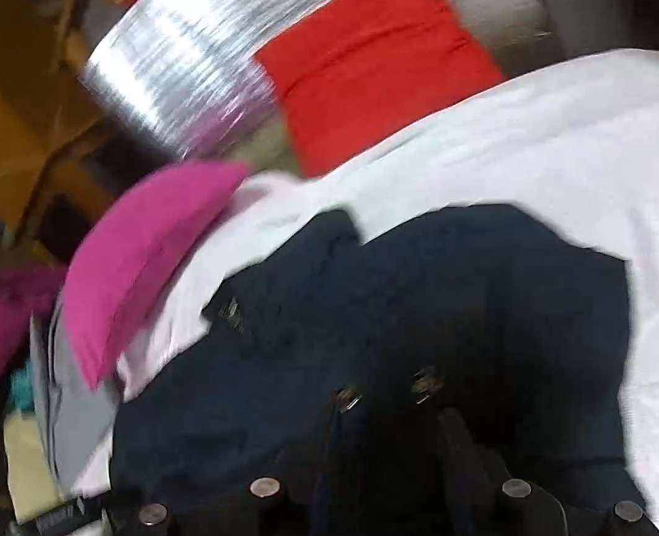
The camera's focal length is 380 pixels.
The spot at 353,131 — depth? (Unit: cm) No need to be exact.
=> About 60 centimeters.
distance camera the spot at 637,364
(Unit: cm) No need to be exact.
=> 14 centimeters or so.
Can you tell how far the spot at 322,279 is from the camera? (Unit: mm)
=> That's 295 millimeters.
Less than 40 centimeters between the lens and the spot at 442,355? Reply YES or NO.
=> YES
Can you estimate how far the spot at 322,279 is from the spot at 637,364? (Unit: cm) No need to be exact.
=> About 22 centimeters, straight-line.
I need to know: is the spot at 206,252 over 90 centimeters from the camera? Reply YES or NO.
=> NO
